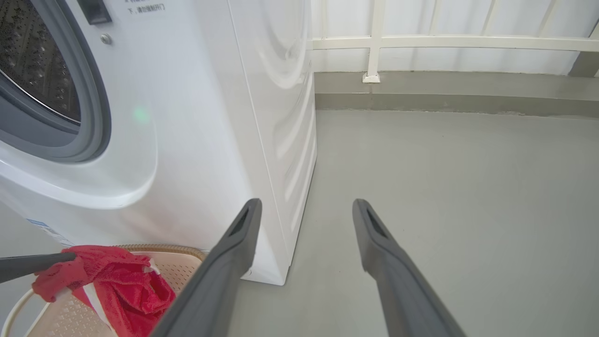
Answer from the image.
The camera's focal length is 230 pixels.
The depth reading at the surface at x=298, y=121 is 0.47 meters.
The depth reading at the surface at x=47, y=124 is 0.34 meters.
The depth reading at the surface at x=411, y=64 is 1.08 meters.
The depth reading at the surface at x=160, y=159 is 0.26 meters.
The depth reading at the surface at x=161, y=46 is 0.17 meters.
